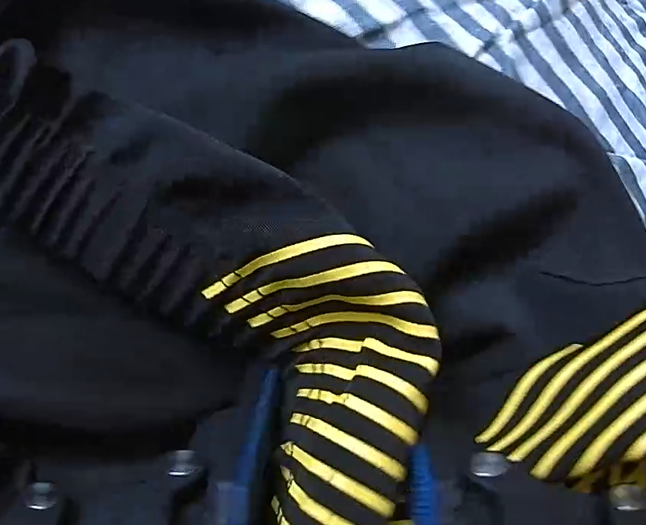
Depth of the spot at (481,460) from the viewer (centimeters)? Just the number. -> 7.3
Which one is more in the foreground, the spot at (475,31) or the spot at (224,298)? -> spot at (224,298)
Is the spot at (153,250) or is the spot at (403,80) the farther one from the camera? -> spot at (403,80)
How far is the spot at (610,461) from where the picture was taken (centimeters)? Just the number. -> 8.4
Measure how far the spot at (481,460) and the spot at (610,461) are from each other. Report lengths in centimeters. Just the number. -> 3.9
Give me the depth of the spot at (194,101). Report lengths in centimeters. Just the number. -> 11.8
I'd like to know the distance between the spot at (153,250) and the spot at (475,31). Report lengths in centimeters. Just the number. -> 14.6
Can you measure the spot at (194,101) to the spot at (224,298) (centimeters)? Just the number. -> 5.4
